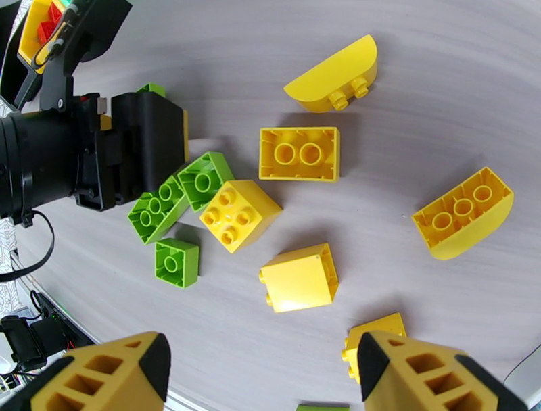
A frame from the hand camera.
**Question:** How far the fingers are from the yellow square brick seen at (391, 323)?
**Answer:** ~11.2 cm

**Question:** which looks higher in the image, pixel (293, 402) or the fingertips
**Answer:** the fingertips

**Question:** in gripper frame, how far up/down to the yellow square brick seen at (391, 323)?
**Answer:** 5.8 cm down

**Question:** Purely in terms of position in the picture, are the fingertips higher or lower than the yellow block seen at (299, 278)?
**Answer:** lower

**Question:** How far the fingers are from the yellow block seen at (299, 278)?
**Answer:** ~7.7 cm

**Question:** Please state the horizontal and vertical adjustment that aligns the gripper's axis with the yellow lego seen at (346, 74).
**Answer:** 4.1 cm right, then 8.6 cm up

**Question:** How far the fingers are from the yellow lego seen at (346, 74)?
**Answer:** ~14.0 cm

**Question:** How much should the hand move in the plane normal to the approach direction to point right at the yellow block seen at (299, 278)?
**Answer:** 1.6 cm right, then 2.7 cm down

